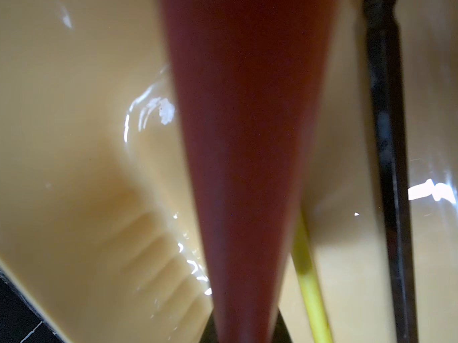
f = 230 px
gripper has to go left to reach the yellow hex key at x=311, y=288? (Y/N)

N

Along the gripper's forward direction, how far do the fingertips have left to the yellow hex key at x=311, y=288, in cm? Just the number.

1.4

